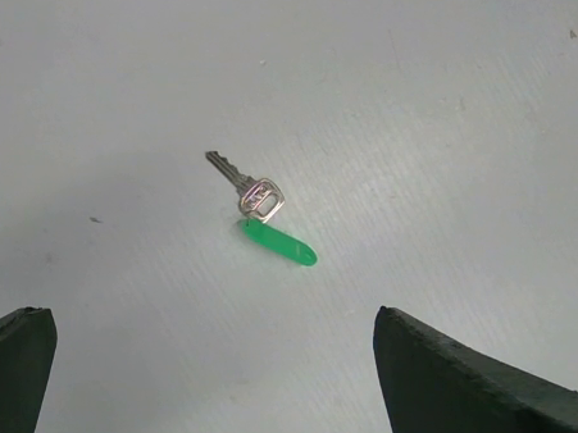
In the left-right direction, how far is the key from the fingers in cm? Number only. Positive means right.

2.6

find the forward offset of the key from the fingertips along the tool axis
Use cm. Number only.

15.8

